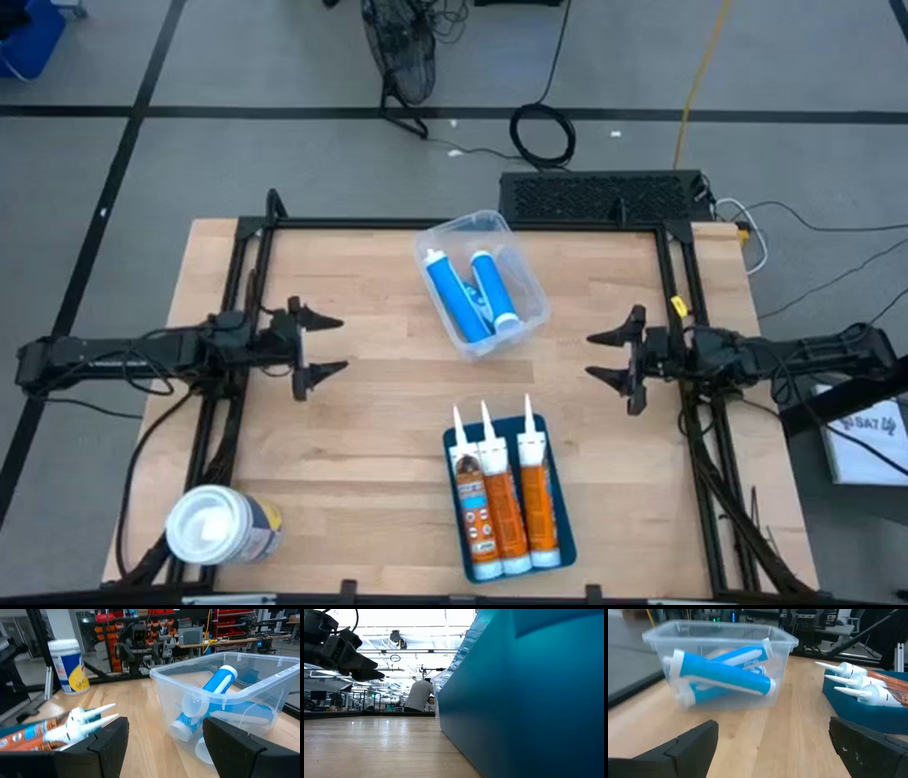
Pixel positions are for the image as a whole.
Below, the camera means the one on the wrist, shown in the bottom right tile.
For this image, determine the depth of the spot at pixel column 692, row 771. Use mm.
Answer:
Approx. 72 mm.
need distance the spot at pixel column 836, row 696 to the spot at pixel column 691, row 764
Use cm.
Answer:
Approx. 35.1 cm.
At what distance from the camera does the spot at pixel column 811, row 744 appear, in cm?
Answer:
Approx. 27.1 cm.
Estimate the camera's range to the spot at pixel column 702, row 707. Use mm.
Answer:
Approx. 319 mm.
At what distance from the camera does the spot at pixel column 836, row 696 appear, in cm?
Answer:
Approx. 35.1 cm.
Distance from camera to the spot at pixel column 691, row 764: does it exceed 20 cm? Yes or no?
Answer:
No.
